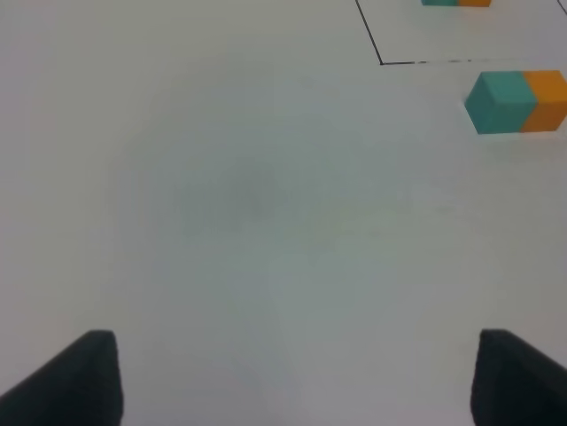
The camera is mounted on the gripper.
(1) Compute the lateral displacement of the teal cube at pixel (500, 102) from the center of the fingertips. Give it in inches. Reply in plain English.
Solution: I'd say 7.2 inches right.
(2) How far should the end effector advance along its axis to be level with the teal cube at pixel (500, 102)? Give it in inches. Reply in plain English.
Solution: 14.4 inches or so.
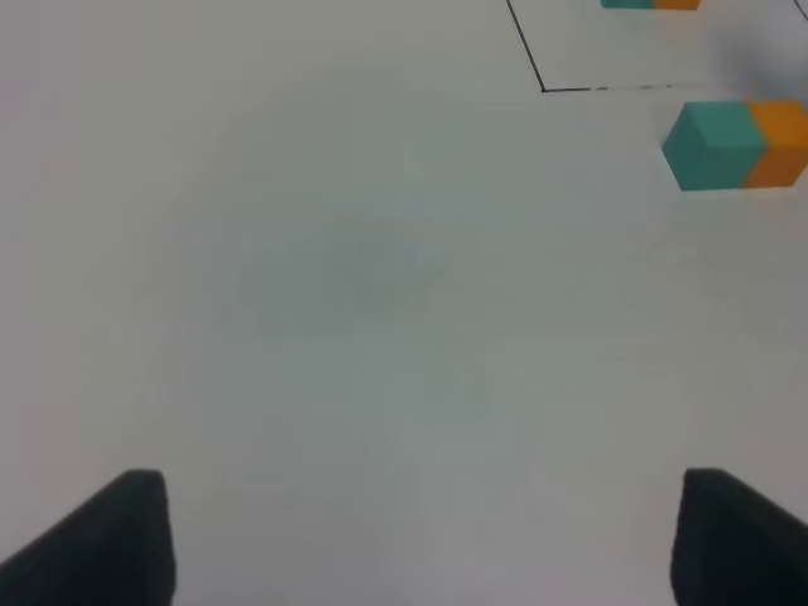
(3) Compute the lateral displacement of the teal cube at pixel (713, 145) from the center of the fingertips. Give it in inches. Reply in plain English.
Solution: I'd say 7.2 inches right.
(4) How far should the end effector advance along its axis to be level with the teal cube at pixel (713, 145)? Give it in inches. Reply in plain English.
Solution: 14.4 inches or so.
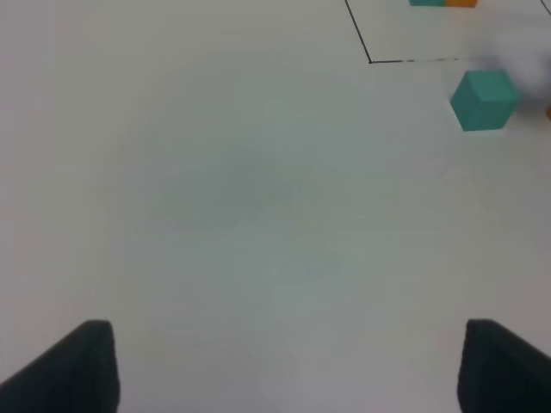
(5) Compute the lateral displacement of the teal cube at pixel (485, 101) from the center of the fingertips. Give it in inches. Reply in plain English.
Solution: I'd say 7.1 inches right.
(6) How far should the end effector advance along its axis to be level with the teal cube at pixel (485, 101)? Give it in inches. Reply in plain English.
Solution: 14.4 inches or so.
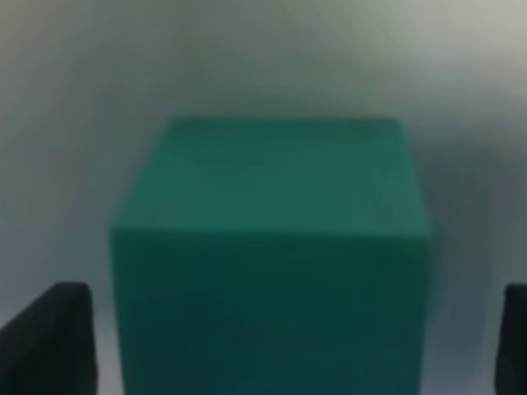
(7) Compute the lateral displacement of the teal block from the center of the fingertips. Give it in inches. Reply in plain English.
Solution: I'd say 0.2 inches left.
